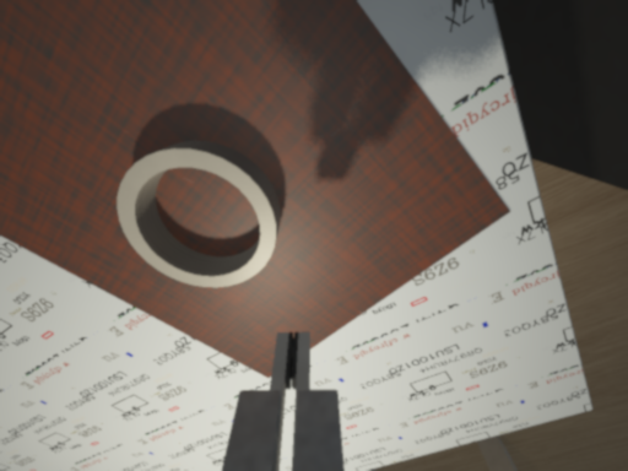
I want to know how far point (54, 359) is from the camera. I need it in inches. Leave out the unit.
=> 10.5
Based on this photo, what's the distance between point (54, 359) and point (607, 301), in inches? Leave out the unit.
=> 81.7
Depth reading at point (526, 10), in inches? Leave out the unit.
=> 19.6
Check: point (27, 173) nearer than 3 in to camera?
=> Nope
